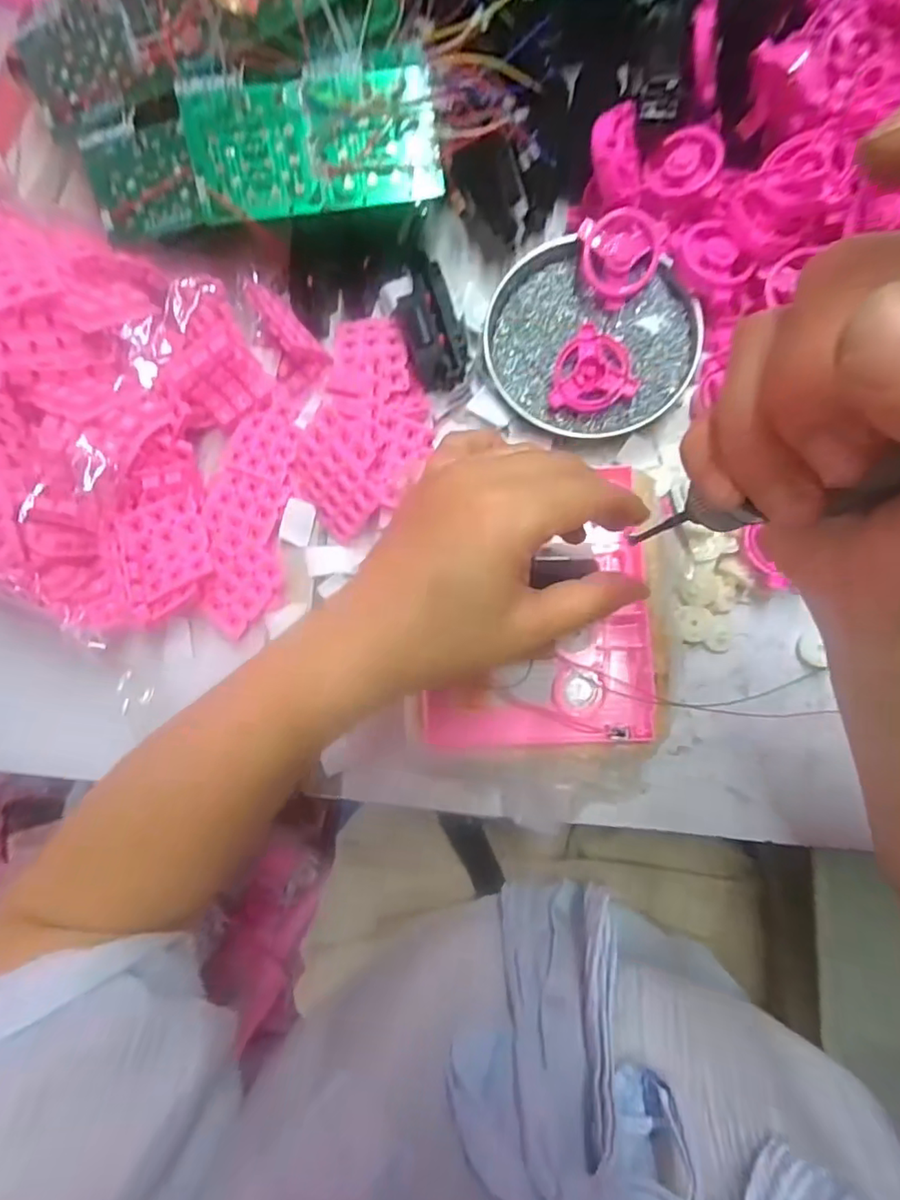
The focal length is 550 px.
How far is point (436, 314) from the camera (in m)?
0.368
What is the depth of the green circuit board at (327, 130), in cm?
33.0
